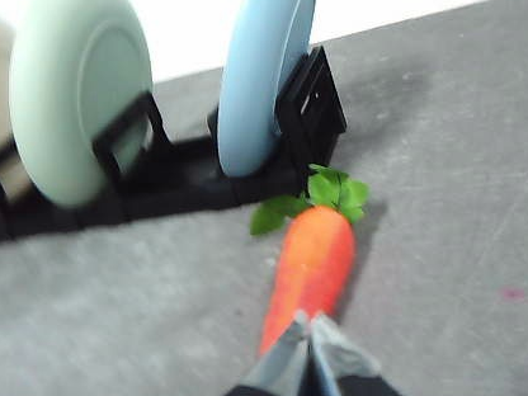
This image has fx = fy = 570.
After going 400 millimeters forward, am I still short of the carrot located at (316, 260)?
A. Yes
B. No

B.

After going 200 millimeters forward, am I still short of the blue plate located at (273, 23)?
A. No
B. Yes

B.

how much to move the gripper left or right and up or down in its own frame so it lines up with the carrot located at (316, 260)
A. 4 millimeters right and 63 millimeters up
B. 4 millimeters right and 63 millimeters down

B.

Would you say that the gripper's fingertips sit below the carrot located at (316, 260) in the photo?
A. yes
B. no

A.

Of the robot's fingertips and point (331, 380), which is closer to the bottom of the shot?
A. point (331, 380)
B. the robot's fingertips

A.

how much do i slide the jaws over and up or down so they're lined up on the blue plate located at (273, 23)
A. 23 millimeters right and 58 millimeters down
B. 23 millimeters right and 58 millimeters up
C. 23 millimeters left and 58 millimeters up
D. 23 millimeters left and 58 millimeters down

C.

